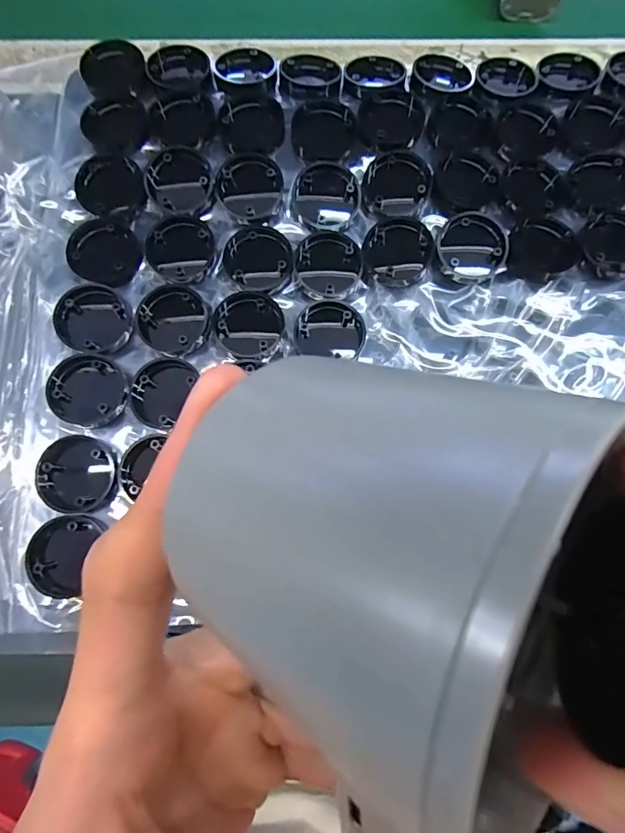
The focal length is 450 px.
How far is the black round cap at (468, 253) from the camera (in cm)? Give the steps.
Edge pixels: (436, 248), (508, 248)
Actual size ≈ 3.2 cm
Size in pixels = 508 − 436 = 72 px
Distance from the camera = focal length × actual size / size in pixels = 450 × 3.2 / 72 = 20.0 cm
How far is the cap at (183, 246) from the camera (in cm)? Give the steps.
Edge pixels: (144, 250), (215, 250)
Actual size ≈ 3.2 cm
Size in pixels = 215 − 144 = 71 px
Distance from the camera = focal length × actual size / size in pixels = 450 × 3.2 / 71 = 20.3 cm
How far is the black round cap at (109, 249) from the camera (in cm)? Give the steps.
Edge pixels: (65, 254), (143, 254)
Actual size ≈ 3.4 cm
Size in pixels = 143 − 65 = 78 px
Distance from the camera = focal length × actual size / size in pixels = 450 × 3.4 / 78 = 19.6 cm
